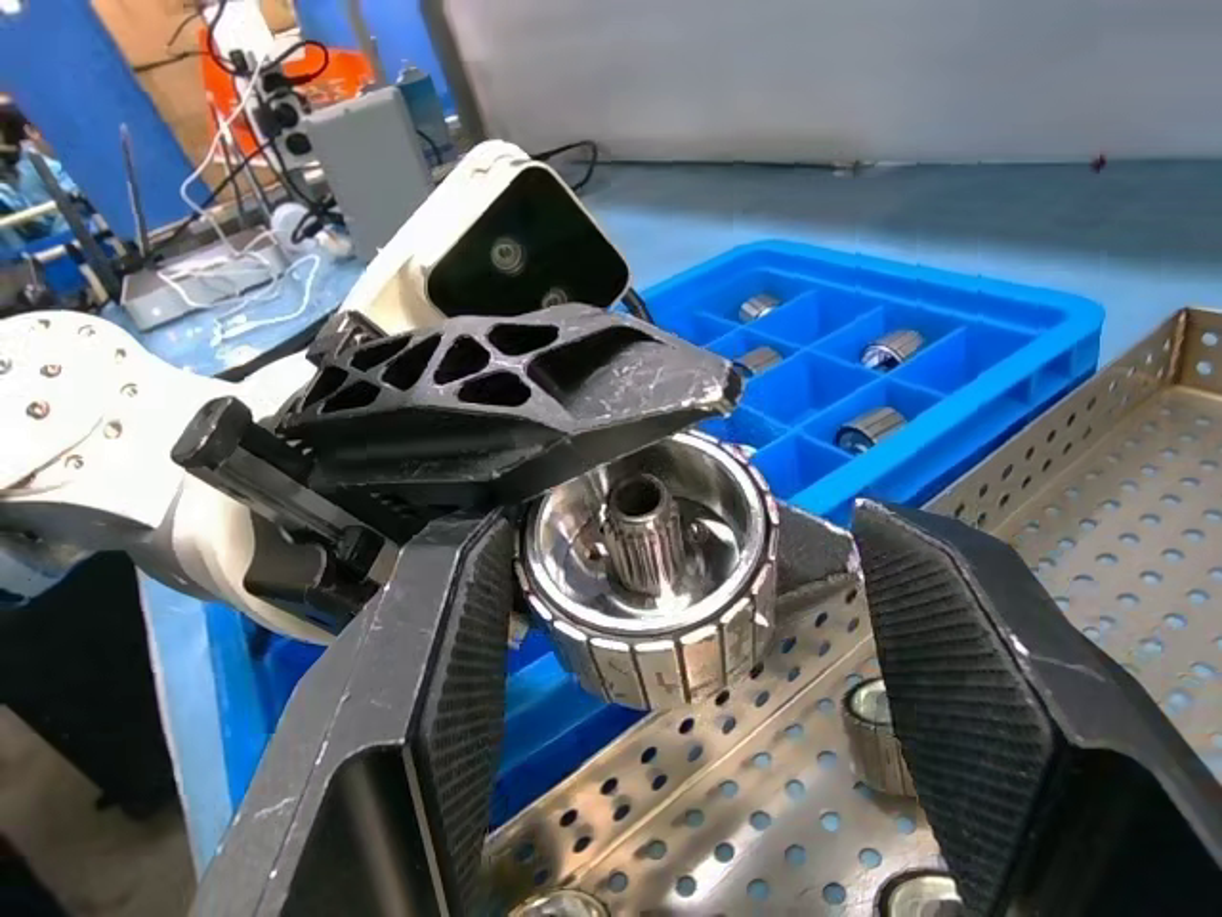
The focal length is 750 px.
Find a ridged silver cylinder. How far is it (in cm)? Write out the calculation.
Position in the image: (646, 554)
Endpoints: (636, 474), (650, 594)
Apparent span = √((650 − 636)² + (594 − 474)²) = 121 px
True span ≈ 1.7 cm
Distance from the camera = focal length × true span / apparent span = 750 × 1.7 / 121 = 10.5 cm
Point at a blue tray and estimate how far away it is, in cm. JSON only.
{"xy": [829, 316], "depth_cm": 43.7}
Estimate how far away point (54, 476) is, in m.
0.181
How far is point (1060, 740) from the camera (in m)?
0.060
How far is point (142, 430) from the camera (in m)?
0.189
